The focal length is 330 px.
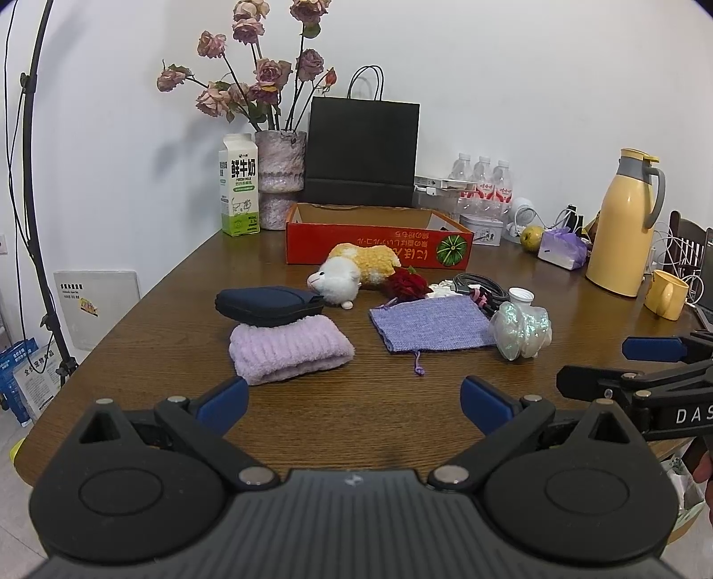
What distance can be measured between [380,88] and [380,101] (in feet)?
0.400

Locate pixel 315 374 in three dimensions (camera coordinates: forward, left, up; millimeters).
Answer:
(291, 35, -69)

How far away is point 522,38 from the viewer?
2.178ft

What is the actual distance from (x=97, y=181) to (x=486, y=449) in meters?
1.150

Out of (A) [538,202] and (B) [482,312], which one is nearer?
(B) [482,312]

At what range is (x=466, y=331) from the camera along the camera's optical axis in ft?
1.181

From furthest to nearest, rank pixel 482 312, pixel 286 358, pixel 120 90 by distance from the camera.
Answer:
pixel 120 90, pixel 482 312, pixel 286 358

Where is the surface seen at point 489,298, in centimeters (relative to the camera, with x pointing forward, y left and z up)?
(42.6, -18.3, -0.2)

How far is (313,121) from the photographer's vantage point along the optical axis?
2.223ft

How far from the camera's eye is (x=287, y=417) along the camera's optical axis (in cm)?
24.2

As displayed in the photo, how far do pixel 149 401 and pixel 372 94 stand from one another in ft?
2.728

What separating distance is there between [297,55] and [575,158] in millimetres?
885

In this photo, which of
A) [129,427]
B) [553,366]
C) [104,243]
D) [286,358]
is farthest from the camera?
[104,243]

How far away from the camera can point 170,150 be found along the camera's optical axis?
0.759 meters

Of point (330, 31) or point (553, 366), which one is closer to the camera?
point (553, 366)

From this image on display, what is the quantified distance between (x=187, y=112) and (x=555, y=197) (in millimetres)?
1116

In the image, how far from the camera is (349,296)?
1.349 ft

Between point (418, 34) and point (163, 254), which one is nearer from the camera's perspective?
point (418, 34)

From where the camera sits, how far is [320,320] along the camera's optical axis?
30.4 cm

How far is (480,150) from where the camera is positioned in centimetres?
82.0

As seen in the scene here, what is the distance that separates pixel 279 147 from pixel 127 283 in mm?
675

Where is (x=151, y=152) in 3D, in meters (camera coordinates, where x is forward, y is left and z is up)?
(0.752, 0.580, 0.413)

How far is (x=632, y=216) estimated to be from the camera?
48.6cm
